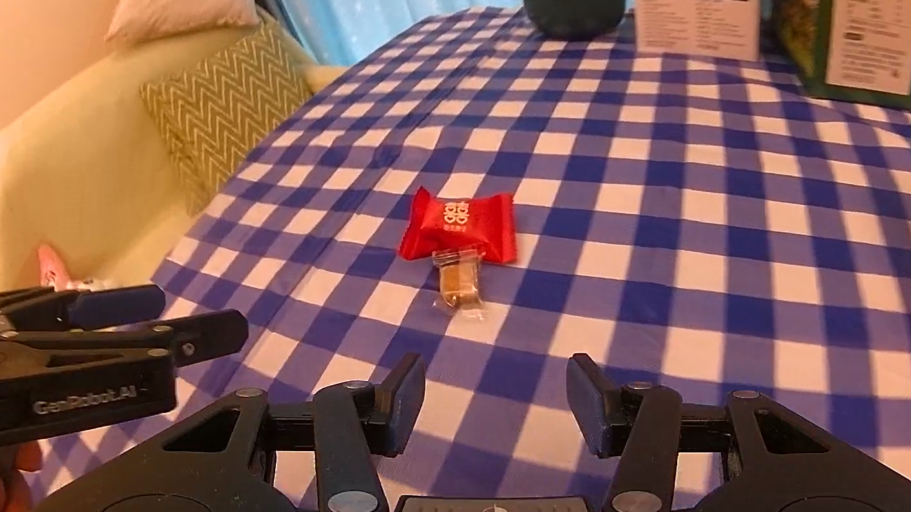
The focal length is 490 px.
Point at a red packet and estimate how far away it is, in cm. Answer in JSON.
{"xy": [482, 222], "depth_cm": 27.7}
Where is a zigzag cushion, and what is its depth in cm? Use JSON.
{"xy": [220, 108], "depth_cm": 98.1}
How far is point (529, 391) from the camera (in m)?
0.21
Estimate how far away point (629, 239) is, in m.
0.27
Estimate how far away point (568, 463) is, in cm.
18.5
